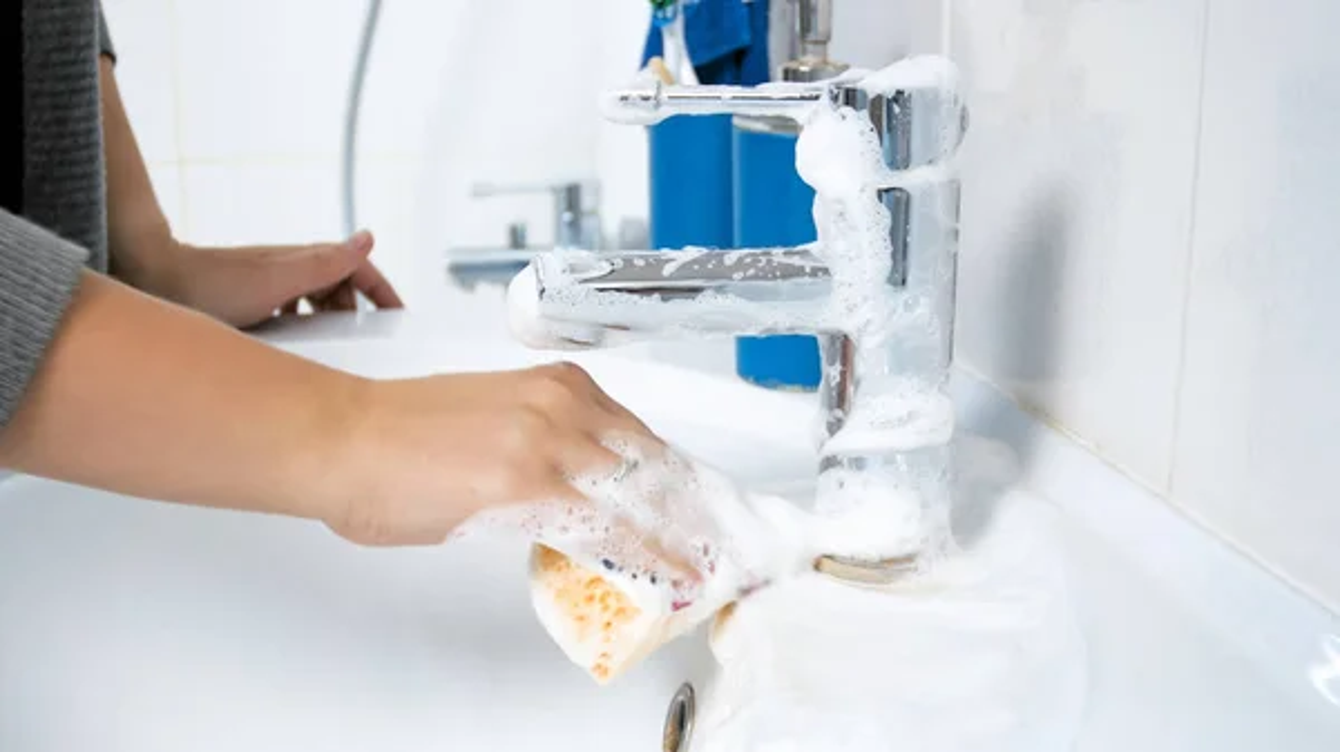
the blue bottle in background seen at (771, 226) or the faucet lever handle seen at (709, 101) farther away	the blue bottle in background
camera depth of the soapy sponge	674 mm
